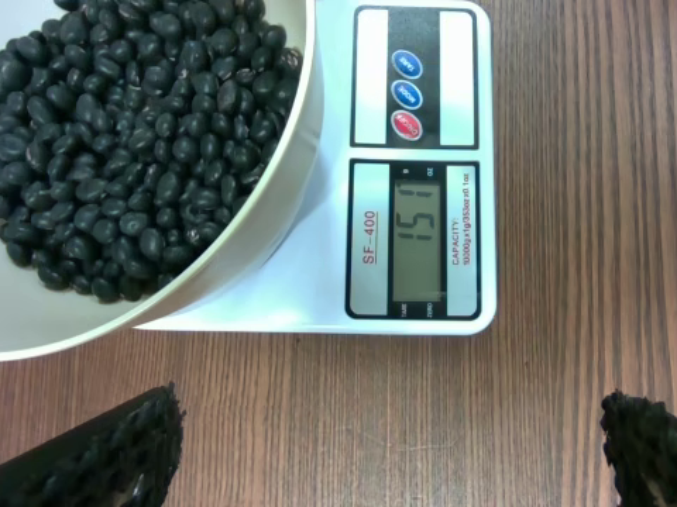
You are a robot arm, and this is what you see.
Q: Looking down the gripper's axis, how far ahead of the tips is the bowl seen at x=19, y=321? Answer in cm.
A: 4.9
Q: What forward distance along the gripper's pointing direction separates the fingertips from the display seen at x=418, y=195? Answer in cm.
A: 11.6
Q: How far sideways must you move the gripper to be aligned with the bowl seen at x=19, y=321? Answer in cm.
A: left by 12.2
Q: How far to go forward till I'm level with the scale seen at x=380, y=268? Answer in cm.
A: 9.8
Q: Please state the horizontal and vertical adjustment that aligns the gripper's axis with the display seen at x=418, y=195. Answer in cm.
A: right by 0.7, up by 0.9
Q: how far left-right is the scale seen at x=380, y=268 relative to the hand
Answer in cm.
A: left by 0.9
